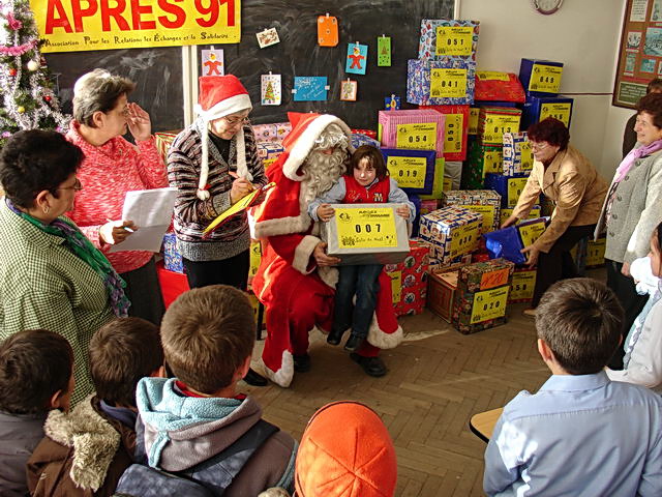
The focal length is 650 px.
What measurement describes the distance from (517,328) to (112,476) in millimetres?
3589

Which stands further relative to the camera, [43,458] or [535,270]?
[535,270]

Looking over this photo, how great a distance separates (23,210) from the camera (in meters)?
2.11

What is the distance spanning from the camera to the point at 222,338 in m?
1.54

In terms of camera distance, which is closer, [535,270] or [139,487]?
[139,487]

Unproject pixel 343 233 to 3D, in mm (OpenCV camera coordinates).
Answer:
(72, -83, 3604)

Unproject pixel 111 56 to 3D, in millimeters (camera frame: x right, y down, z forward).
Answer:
(-1530, -1335, 4527)

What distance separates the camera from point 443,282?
4.73 meters

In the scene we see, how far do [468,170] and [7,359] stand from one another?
484 centimetres

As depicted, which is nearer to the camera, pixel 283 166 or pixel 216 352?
pixel 216 352

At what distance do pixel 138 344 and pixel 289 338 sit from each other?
6.29 feet

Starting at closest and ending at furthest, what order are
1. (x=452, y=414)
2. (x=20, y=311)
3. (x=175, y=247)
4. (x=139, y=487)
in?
(x=139, y=487) < (x=20, y=311) < (x=452, y=414) < (x=175, y=247)

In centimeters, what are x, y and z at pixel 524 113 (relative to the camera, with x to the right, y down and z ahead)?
(177, -123, 593)

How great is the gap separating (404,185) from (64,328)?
3400 millimetres

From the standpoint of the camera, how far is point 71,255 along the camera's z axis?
2.19 m

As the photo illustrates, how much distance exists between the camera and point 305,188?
147 inches

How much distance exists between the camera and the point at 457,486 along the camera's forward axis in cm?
303

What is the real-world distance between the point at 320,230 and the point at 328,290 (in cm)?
36

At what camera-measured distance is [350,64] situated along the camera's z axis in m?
5.38

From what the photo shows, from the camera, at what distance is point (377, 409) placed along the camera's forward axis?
3.63 meters

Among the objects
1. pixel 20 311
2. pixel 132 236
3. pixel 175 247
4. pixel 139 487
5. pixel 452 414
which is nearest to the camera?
pixel 139 487

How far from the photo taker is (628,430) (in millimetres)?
1691

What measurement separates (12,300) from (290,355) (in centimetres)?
194
